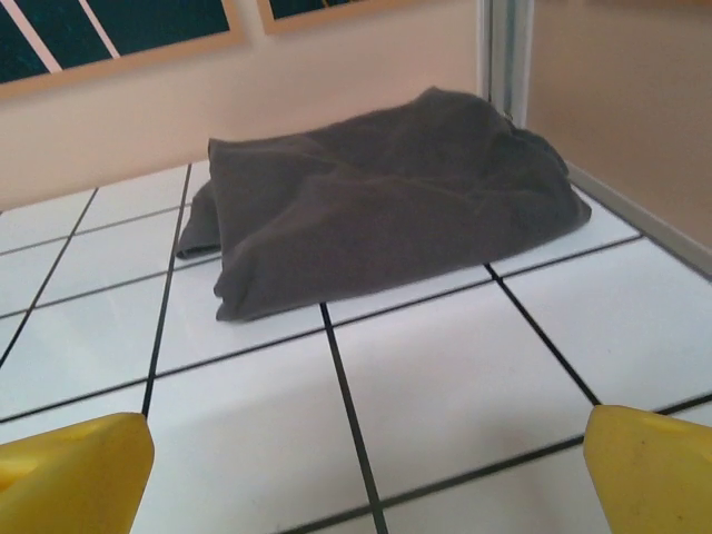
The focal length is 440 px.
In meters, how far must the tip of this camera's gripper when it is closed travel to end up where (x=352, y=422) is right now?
0.11

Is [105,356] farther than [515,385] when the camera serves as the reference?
Yes

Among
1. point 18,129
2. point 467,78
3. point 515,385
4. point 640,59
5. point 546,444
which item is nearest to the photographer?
point 546,444

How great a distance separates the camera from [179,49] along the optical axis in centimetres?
41.3

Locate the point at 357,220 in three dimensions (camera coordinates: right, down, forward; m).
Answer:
(0.001, -0.031, 0.272)

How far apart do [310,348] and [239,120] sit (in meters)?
0.32

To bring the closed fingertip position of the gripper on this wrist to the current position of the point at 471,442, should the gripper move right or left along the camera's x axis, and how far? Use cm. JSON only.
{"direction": "right", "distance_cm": 4.5}

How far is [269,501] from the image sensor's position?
173 millimetres

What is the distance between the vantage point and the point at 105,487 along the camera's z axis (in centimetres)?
7.9

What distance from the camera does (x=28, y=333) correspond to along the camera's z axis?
0.934 feet

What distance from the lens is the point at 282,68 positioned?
1.450 ft

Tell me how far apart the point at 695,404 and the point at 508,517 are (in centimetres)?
9.2

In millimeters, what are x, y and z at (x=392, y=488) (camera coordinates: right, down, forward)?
(14, 84, 169)

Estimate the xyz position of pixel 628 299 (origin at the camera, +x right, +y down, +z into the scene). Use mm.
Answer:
(139, 14, 223)

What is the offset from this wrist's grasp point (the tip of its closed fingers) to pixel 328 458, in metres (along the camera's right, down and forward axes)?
(-0.013, 0.044, 0.090)

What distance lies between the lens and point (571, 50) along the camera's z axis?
0.39 metres

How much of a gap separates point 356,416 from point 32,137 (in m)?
0.44

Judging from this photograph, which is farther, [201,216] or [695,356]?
[201,216]

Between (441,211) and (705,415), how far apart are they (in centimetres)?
16.4

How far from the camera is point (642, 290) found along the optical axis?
22.6 centimetres

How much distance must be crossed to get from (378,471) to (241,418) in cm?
7.1

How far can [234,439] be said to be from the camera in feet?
0.65

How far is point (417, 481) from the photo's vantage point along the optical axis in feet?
0.56

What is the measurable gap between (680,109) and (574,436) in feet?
0.83

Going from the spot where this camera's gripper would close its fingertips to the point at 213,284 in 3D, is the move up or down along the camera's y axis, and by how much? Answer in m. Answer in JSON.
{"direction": "up", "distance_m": 0.026}

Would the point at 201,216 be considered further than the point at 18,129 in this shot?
No

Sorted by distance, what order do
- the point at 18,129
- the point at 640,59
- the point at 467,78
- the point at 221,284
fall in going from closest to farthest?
the point at 221,284 → the point at 640,59 → the point at 18,129 → the point at 467,78
